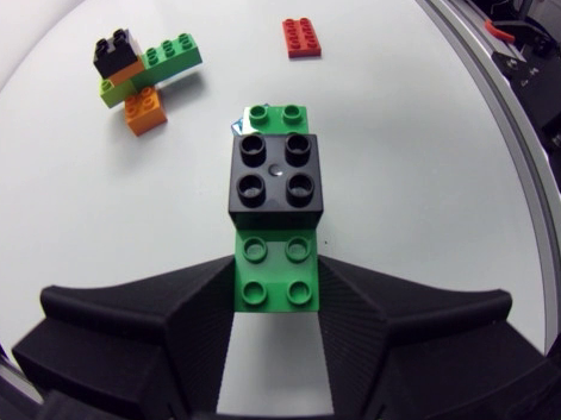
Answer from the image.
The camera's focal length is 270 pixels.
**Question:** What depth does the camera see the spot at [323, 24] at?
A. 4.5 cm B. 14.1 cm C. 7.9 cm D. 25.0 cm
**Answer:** D. 25.0 cm

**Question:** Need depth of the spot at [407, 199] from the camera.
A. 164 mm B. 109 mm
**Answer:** A. 164 mm

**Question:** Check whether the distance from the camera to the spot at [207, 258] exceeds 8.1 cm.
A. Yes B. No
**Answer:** A. Yes

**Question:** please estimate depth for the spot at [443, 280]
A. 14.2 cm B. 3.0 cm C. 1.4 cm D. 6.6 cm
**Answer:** A. 14.2 cm

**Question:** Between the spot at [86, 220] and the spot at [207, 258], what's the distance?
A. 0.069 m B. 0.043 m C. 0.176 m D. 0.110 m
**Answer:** D. 0.110 m

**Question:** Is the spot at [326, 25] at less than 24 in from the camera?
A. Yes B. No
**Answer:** A. Yes

